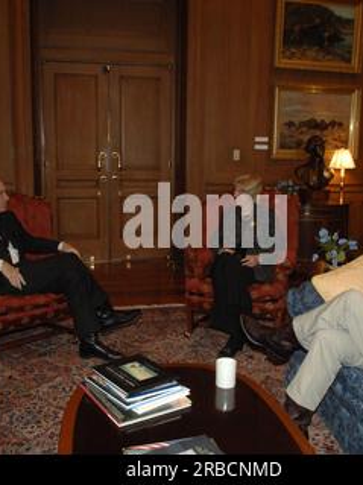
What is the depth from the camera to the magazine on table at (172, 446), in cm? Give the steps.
Edges: (122, 449), (221, 449)
True size across the line of sight ≈ 32.1 cm
Size in the image = 221 - 122 = 99 px
Focal length ≈ 540 px
Distance = focal length × true size / size in the image = 540 × 32.1 / 99 = 175.1 cm
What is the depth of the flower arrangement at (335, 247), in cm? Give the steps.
Edges: (317, 232), (357, 249)
True size across the line of sight ≈ 27.3 cm
Size in the image = √((357 - 317)² + (249 - 232)²) = 43 px
Distance = focal length × true size / size in the image = 540 × 27.3 / 43 = 342.8 cm
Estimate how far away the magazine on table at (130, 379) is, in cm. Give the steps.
Edges: (92, 368), (178, 383)
True size across the line of sight ≈ 34.7 cm
Size in the image = √((178 - 92)² + (383 - 368)²) = 87 px
Distance = focal length × true size / size in the image = 540 × 34.7 / 87 = 215.4 cm
